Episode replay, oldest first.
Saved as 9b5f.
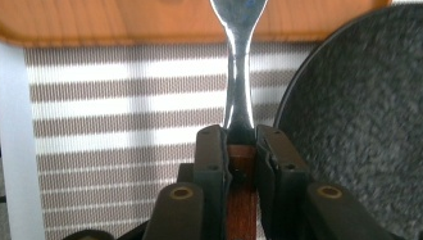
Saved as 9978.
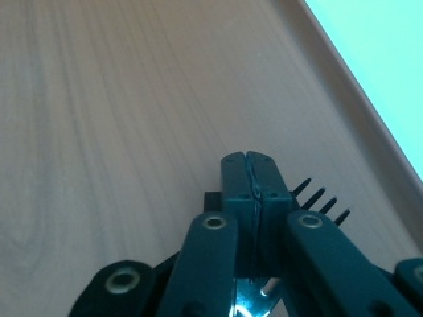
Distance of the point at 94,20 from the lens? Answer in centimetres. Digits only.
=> 14.5
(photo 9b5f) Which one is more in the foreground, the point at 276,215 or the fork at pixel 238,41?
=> point at 276,215
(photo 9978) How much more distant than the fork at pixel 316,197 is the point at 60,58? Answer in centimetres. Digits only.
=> 2.1
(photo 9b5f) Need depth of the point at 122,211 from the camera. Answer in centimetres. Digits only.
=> 18.8
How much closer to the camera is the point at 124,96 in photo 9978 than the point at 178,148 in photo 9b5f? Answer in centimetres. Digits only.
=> 5.9
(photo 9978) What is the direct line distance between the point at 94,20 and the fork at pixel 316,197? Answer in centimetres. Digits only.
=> 13.5
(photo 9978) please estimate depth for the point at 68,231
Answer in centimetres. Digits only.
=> 11.1
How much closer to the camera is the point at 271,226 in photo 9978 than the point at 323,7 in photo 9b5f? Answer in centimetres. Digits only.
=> 12.0
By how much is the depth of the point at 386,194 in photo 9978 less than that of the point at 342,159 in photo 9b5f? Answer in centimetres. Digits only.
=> 7.7
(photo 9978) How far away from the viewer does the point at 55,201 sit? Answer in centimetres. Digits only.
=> 11.5
